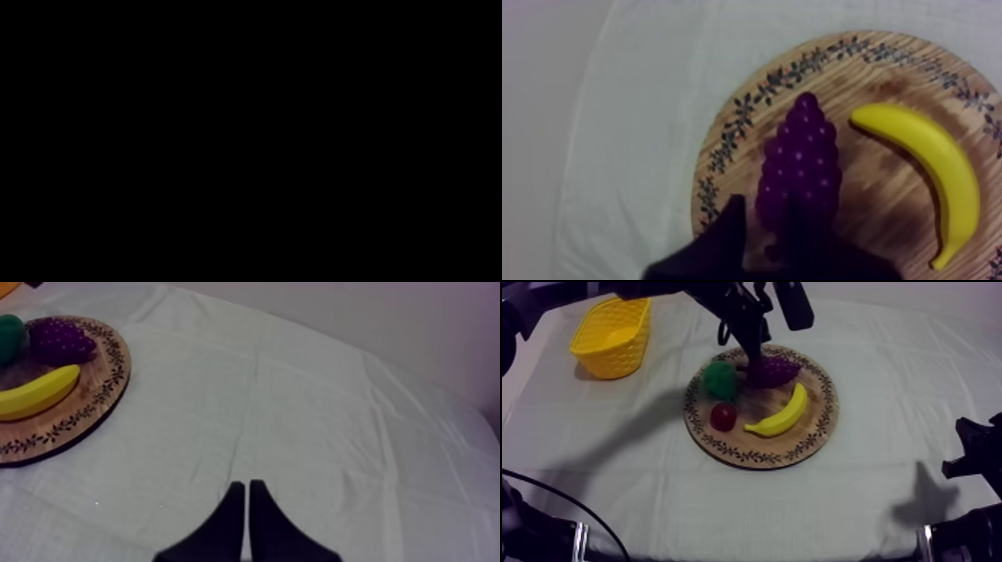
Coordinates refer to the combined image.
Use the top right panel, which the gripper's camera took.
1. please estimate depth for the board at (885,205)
About 23.9 centimetres.
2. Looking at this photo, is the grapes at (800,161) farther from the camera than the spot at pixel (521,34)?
Nope.
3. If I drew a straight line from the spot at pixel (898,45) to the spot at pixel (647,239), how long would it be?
About 33.3 centimetres.
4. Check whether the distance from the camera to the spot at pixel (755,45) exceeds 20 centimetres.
Yep.
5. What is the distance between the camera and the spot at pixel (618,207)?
About 34.1 centimetres.
